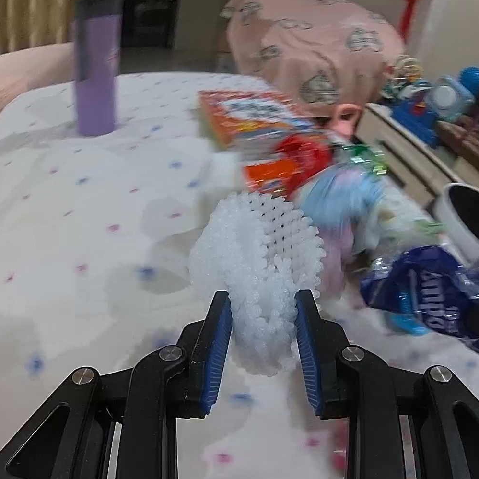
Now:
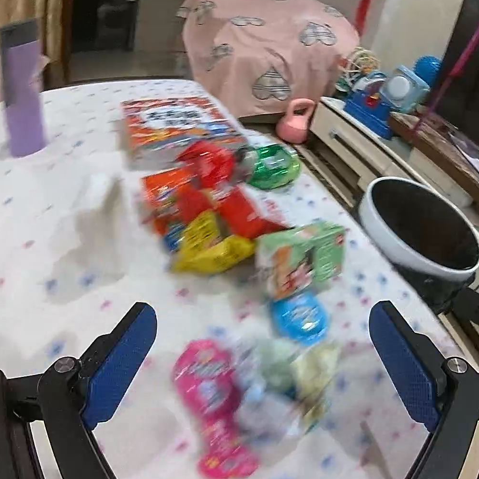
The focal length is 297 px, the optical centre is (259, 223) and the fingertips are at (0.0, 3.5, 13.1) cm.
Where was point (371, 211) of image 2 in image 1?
[449, 213]
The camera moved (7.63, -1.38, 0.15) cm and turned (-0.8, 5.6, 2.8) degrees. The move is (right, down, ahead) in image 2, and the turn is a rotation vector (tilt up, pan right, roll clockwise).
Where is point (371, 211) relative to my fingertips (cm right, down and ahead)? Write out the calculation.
In image 1: (449, 213)
Lens distortion: too large to triangulate
Depth ≈ 35.2 cm
Right of the camera ≈ 14.0 cm
Down from the camera ≈ -1.6 cm
From the fingertips = (right, down, depth) - fingertips = (14.0, -1.6, 35.2) - (0.0, 3.5, 13.1) = (14.0, -5.1, 22.1) cm
Between the fingers? no
